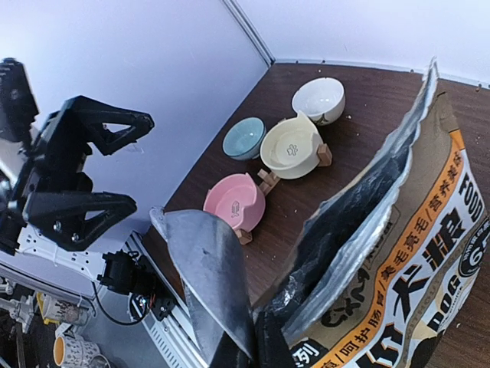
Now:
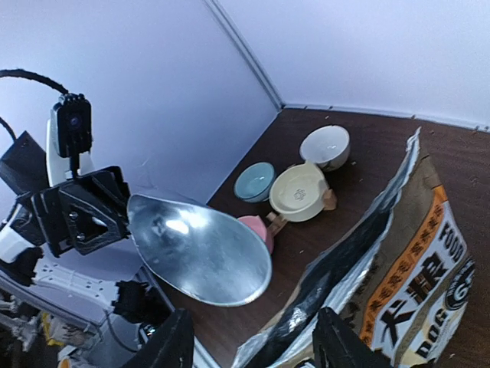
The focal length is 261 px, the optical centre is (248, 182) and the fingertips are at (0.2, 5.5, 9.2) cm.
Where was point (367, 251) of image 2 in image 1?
[381, 202]
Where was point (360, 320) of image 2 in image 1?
[371, 291]
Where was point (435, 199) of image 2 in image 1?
[453, 145]
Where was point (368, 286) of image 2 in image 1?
[380, 249]
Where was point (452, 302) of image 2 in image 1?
[467, 268]
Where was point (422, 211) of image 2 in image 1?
[440, 158]
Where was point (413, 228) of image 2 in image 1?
[431, 176]
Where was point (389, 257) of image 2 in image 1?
[404, 213]
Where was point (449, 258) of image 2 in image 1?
[468, 216]
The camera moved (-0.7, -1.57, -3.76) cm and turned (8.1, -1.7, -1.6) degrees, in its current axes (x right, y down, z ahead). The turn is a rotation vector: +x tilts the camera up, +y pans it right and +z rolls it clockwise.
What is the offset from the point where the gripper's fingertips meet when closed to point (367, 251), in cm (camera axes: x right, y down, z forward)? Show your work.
In image 1: (381, 202)
Lens distortion: significant, but it mostly cancels in the depth
Without the rotation = (381, 202) rotated by (-8.1, 1.7, 1.6) degrees = (393, 244)
Parallax in x = 393 − 367 = 26 px
Pixels from centre = 393 − 248 = 145 px
Depth = (focal length × move right − pixels from centre × move ahead) / parallax = (261 × (-0.7) − 145 × (-3.76)) / 26 = (-182.7 − (-545.2)) / 26 = 362.5 / 26 = 13.9 cm
Right of the camera ≈ 7.0 cm
Down from the camera ≈ 4.1 cm
Offset = (right, down, depth) − fingertips = (7.0, 4.1, 13.9) − (0.2, 5.5, 9.2) = (6.8, -1.4, 4.7) cm
Would closing now pinch that exact spot? no
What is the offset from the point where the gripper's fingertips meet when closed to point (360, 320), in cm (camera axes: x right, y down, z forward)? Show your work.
In image 1: (371, 291)
Lens distortion: too large to triangulate
Depth by eye ≈ 15.2 cm
Right of the camera ≈ 7.8 cm
Down from the camera ≈ 9.6 cm
Offset = (right, down, depth) − fingertips = (7.8, 9.6, 15.2) − (0.2, 5.5, 9.2) = (7.6, 4.1, 6.0) cm
Would closing now pinch that exact spot? no
